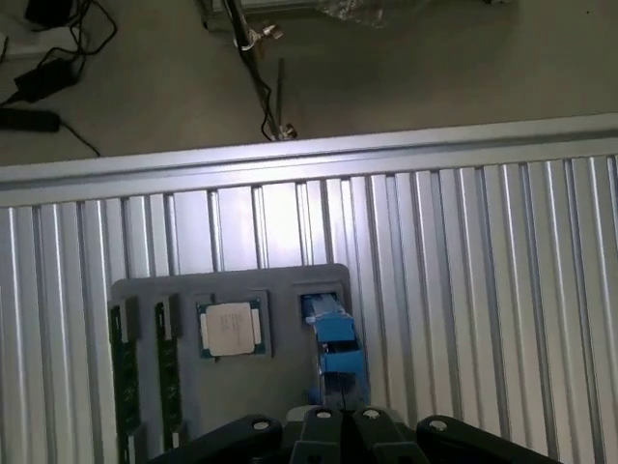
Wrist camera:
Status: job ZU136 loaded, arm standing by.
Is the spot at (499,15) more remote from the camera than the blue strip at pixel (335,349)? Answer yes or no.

Yes.

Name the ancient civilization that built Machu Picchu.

Machu Picchu was built by the Inca.

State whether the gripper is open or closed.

It looks closed.

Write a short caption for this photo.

A gripper hovers over a grey tray of computer parts on a ridged metal surface.

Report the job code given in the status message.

The job code is ZU136.

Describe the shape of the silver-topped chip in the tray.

The chip is roughly square.

